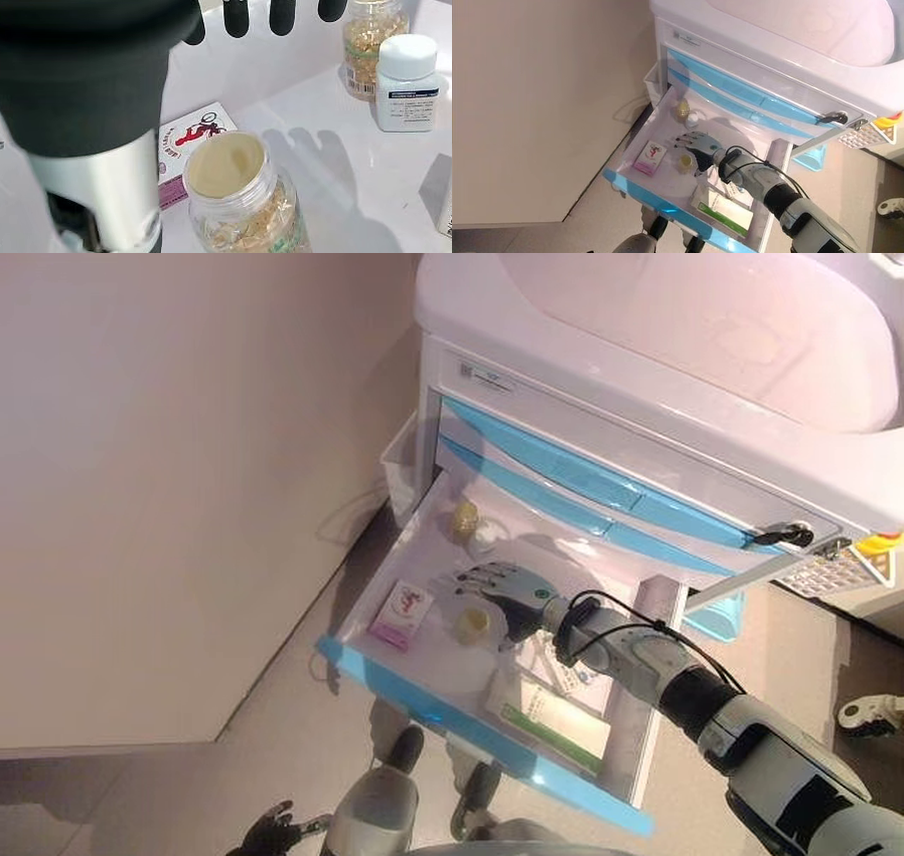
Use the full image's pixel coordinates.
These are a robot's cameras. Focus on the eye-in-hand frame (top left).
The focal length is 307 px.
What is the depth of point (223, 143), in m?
0.148
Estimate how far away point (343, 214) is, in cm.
20.7
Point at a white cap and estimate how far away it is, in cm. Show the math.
Position in the image: (408, 54)
Edge pixels: (407, 34), (407, 79)
Size in the image = 79 - 34 = 45 px
True size ≈ 3.6 cm
Depth = focal length * true size / size in the image = 307 * 3.6 / 45 = 24.6 cm
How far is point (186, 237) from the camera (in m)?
0.216
